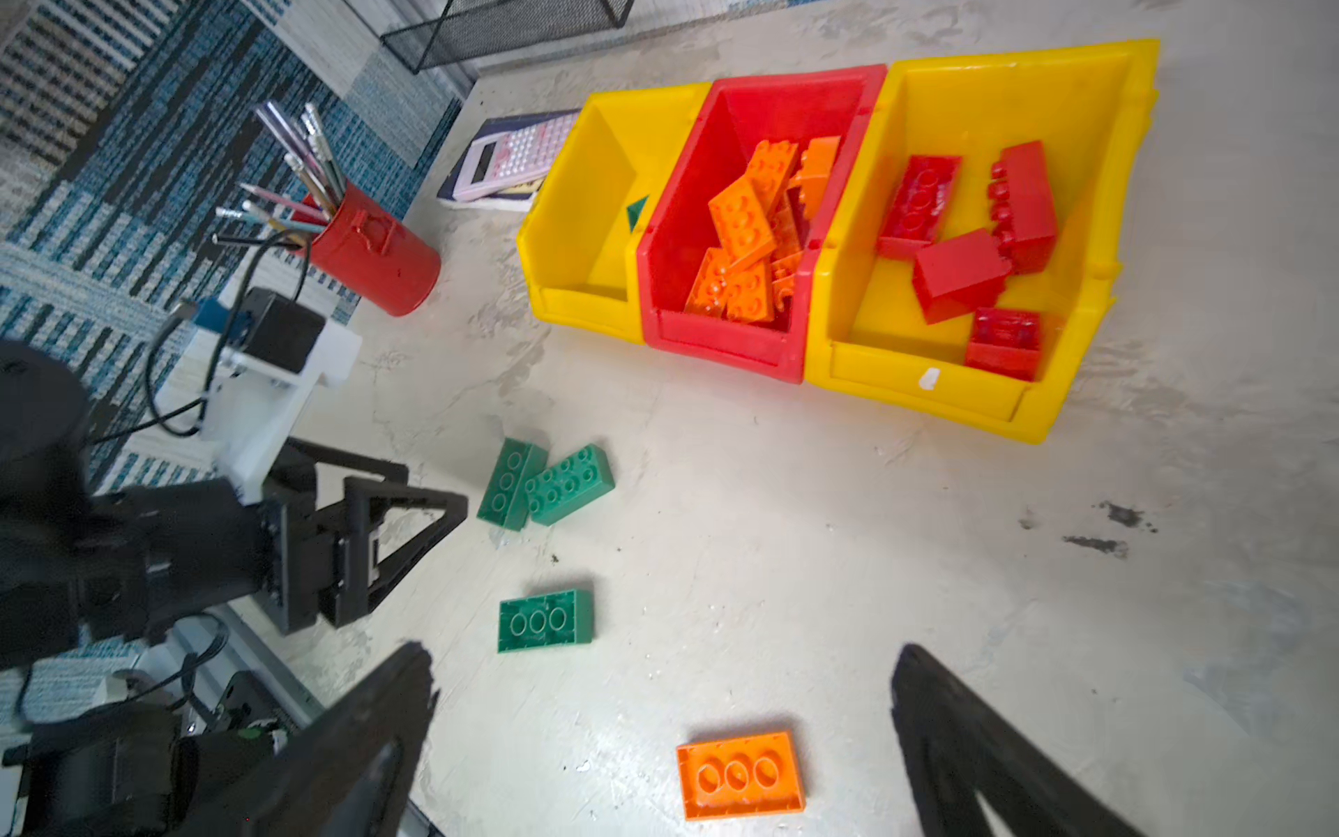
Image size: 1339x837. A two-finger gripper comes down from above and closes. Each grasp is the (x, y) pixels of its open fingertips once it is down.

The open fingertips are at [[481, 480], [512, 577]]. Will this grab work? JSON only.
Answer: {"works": false, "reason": "slips"}

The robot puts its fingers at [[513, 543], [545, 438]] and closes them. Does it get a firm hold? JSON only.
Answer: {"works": true}

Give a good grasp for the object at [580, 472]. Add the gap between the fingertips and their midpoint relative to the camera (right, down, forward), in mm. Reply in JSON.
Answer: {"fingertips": [[532, 433], [574, 522]], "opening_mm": 88, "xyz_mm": [-87, 46, 374]}

